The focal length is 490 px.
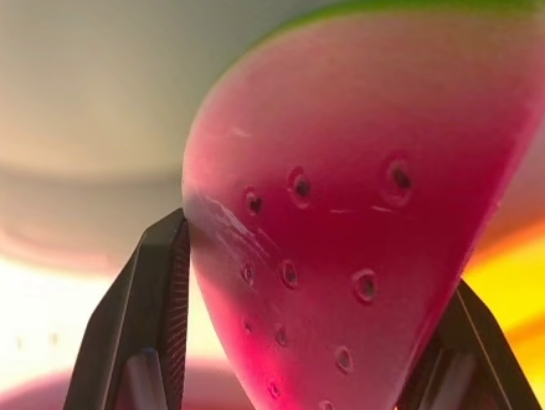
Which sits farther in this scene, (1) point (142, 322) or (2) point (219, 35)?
(2) point (219, 35)

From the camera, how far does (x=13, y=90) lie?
0.121 meters

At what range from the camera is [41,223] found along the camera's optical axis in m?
0.144

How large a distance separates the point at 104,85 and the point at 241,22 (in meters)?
0.039

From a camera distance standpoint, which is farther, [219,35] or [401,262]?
[219,35]

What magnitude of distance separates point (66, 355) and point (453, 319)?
140mm

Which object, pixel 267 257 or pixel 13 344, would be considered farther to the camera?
pixel 13 344

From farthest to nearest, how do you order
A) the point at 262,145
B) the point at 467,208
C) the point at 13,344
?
the point at 13,344
the point at 262,145
the point at 467,208

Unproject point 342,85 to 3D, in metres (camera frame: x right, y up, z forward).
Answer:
(0.012, 0.020, 0.083)

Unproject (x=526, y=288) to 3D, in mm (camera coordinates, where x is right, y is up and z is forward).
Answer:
(97, -32, 195)

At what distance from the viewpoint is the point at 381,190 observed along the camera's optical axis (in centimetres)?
8.4

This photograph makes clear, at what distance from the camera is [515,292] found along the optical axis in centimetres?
19.5

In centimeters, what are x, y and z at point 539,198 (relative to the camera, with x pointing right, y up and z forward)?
(9.4, 0.3, 17.9)

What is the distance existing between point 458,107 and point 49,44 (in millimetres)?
97

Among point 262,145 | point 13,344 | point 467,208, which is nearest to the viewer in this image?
point 467,208

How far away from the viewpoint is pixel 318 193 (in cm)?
9.4

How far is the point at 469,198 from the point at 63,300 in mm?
137

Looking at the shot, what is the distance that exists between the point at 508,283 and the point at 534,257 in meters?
0.014

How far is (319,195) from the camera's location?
94mm

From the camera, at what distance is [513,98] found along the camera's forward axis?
2.56 inches

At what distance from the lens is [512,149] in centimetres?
6.7

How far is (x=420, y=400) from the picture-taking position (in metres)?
0.093
